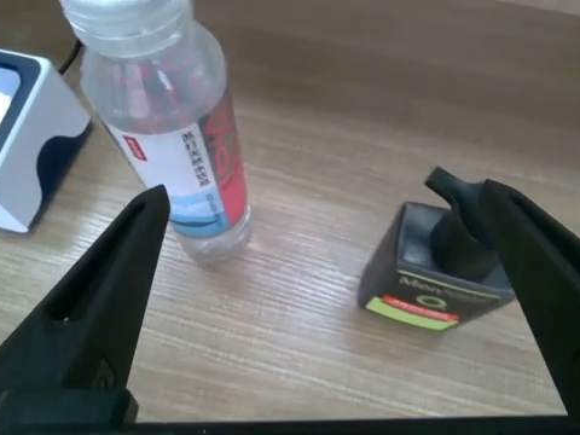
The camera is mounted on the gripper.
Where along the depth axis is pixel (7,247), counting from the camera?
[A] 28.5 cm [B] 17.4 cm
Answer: A
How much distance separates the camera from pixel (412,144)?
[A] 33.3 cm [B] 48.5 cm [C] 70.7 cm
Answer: A
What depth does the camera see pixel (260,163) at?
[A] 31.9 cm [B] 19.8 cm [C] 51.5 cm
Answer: A
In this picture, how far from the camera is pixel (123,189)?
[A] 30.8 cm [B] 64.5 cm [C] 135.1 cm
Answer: A
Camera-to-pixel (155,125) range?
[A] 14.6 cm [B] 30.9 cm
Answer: A
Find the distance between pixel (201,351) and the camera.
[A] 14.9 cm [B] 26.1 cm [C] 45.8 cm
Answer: B
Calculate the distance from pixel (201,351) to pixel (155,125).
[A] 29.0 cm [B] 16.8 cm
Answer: B
